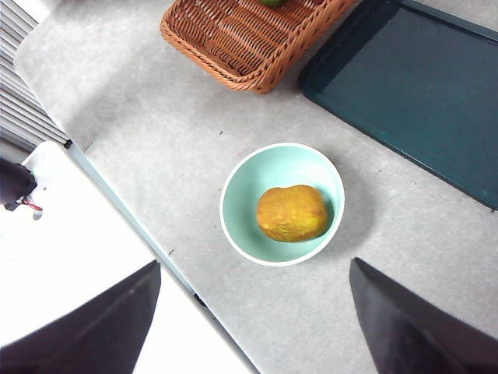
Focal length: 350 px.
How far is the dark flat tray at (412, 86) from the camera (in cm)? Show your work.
True span ~ 16.6 cm
Edges: (393, 151), (469, 23)
Span in the image = sqrt((469 - 393)**2 + (151 - 23)**2) = 149 px
Depth = focal length * true span / span in the image = 350 * 16.6 / 149 = 39.0 cm
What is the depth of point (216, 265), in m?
0.39
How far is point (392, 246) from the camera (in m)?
0.33
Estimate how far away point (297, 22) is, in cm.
44.9
